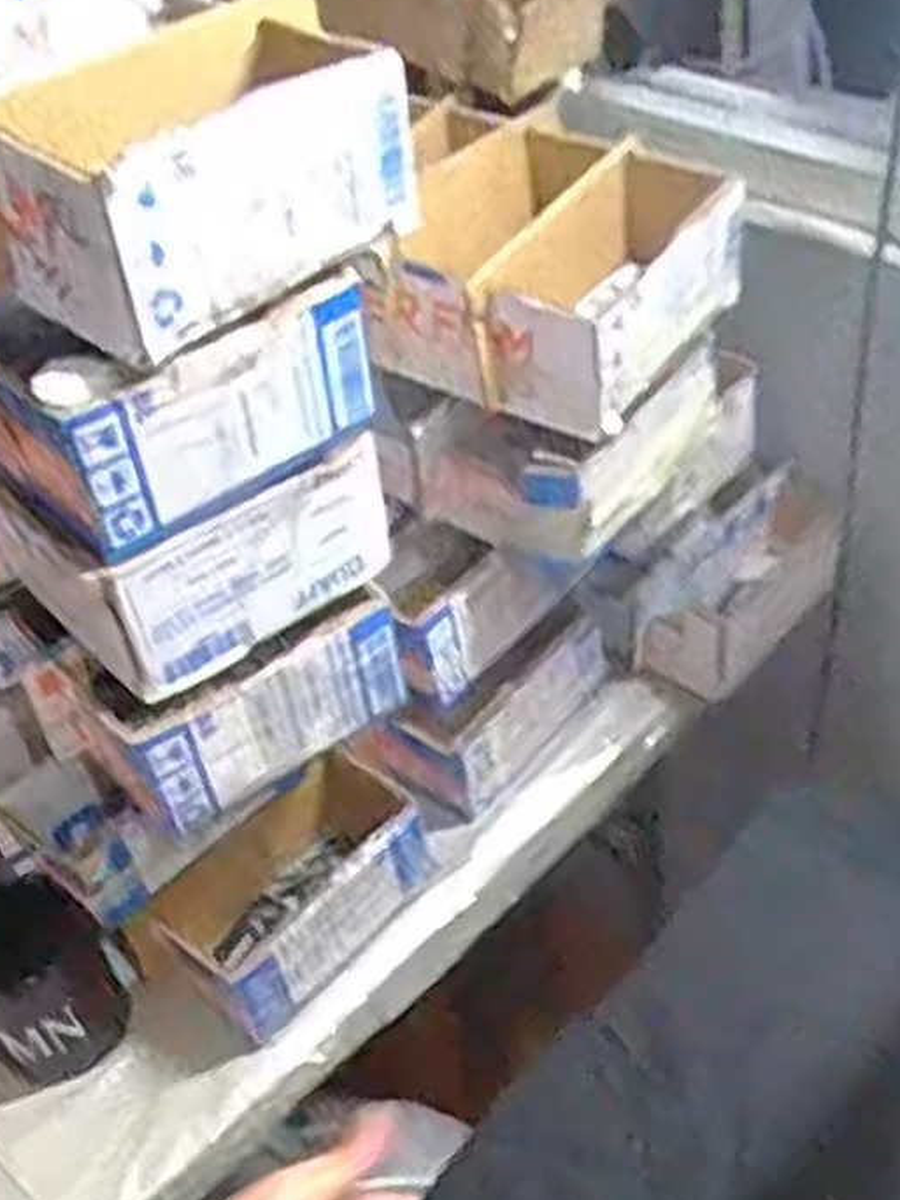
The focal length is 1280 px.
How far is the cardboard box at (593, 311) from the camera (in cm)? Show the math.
Edge pixels: (716, 173), (498, 411)
Real size ≈ 18.5 cm
Size in the image = √((716 - 498)² + (411 - 173)²) = 323 px
Depth = focal length · real size / size in the image = 1280 · 18.5 / 323 = 73.3 cm
